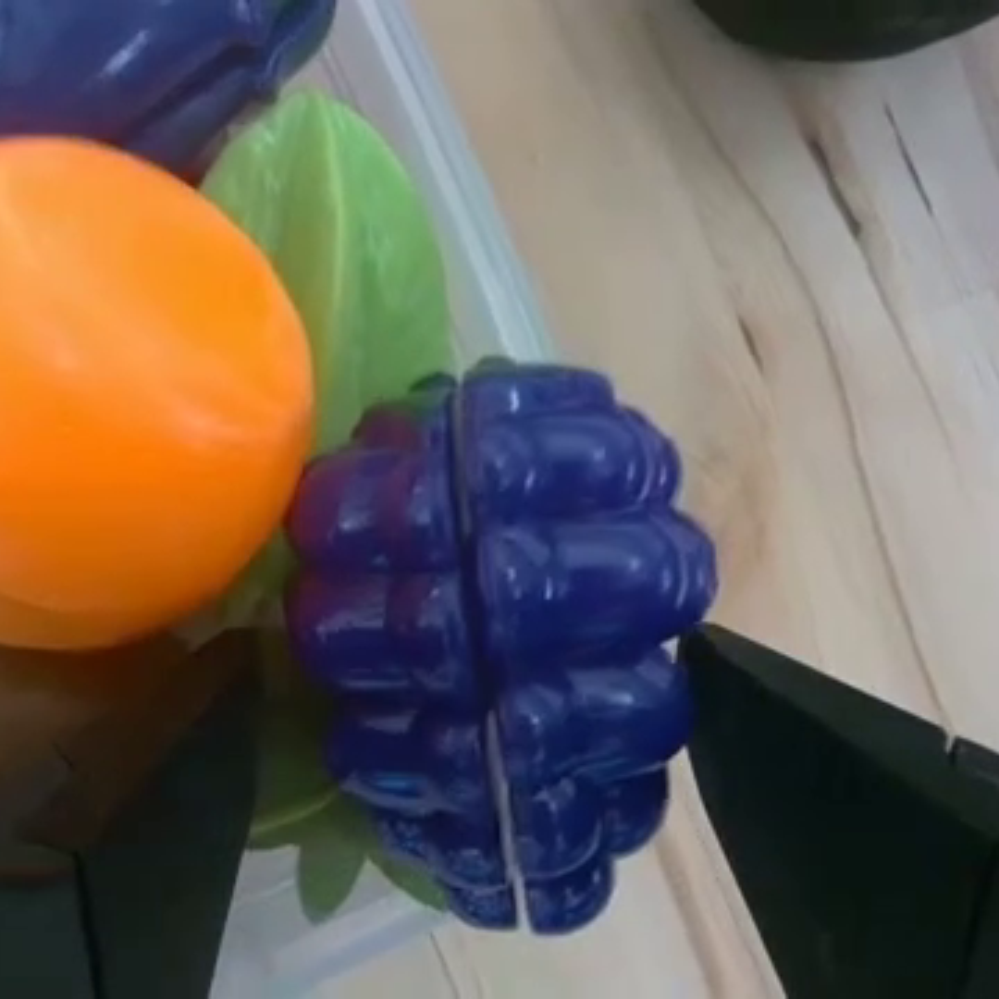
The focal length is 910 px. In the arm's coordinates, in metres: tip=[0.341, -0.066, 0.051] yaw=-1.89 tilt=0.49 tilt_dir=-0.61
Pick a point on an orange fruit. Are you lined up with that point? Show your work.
Orange fruit: pixel (54, 392)
Where the gripper would land: (473, 659)
Gap right in the image ≈ -0.044 m
Gap up in the image ≈ 0.024 m
Image right, in the arm's axes = (cos(yaw), sin(yaw)) = (cos(-1.89), sin(-1.89)) = (-0.314, -0.949)
Image up, in the arm's axes = (-sin(yaw), cos(yaw)) = (0.949, -0.314)
Move = gap right × image right + gap up × image up = -0.044 × (-0.314, -0.949) + 0.024 × (0.949, -0.314) = (0.037, 0.034) m
New position = tip + move = (0.341, -0.066) + (0.037, 0.034) = (0.378, -0.032) m
Distance to move = √(0.037² + 0.034²) = 0.050 m
Lined up (within 0.02 m)? 0.050 ≥ 0.02, so no
